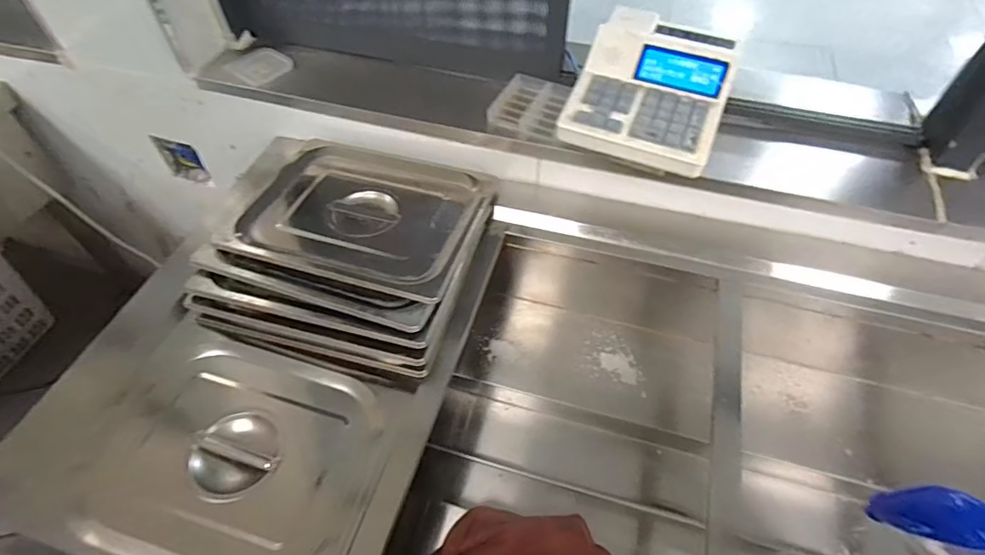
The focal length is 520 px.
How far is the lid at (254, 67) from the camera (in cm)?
86.4
